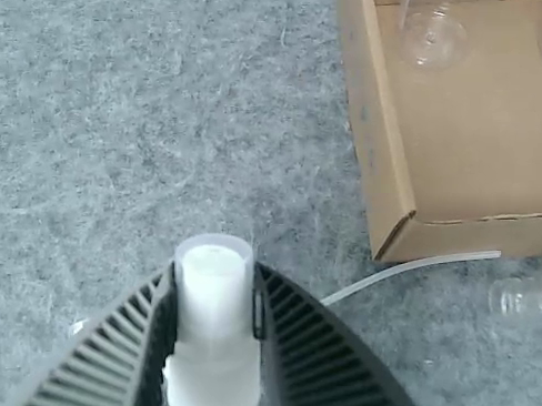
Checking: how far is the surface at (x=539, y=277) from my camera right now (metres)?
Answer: Around 0.247 metres
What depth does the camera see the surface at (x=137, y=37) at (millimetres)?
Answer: Around 323 millimetres
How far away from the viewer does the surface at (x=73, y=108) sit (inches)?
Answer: Around 12.0 inches
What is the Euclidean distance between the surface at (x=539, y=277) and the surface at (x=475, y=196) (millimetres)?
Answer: Around 53 millimetres
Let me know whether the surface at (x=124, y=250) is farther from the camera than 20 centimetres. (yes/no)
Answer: Yes
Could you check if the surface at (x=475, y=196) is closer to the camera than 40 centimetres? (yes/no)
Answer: Yes
